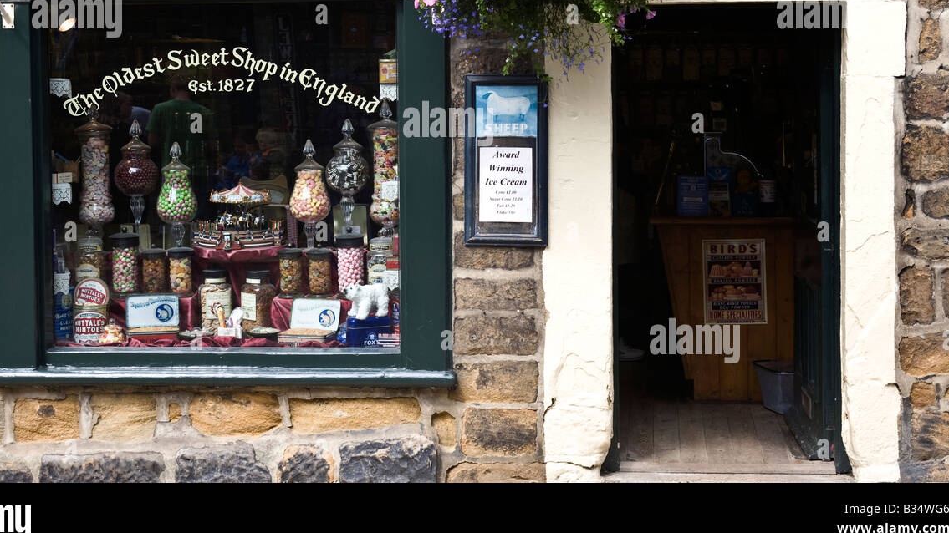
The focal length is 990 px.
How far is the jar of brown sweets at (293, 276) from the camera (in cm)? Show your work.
Edge pixels: (291, 247), (292, 298)
Actual size ≈ 25.7 cm
Size in the image = √((292 − 291)² + (298 − 247)²) = 51 px
Depth = focal length × actual size / size in the image = 990 × 25.7 / 51 = 498.9 cm
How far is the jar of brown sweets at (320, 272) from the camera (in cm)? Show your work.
Edge pixels: (319, 247), (321, 296)
Actual size ≈ 24.9 cm
Size in the image = √((321 − 319)² + (296 − 247)²) = 49 px
Depth = focal length × actual size / size in the image = 990 × 24.9 / 49 = 503.1 cm
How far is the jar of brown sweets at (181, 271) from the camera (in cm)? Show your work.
Edge pixels: (179, 246), (182, 296)
Actual size ≈ 25.3 cm
Size in the image = √((182 − 179)² + (296 − 246)²) = 50 px
Depth = focal length × actual size / size in the image = 990 × 25.3 / 50 = 500.9 cm
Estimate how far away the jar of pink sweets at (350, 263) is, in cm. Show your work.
Edge pixels: (341, 234), (344, 293)
Actual size ≈ 29.9 cm
Size in the image = √((344 − 341)² + (293 − 234)²) = 59 px
Depth = focal length × actual size / size in the image = 990 × 29.9 / 59 = 501.7 cm
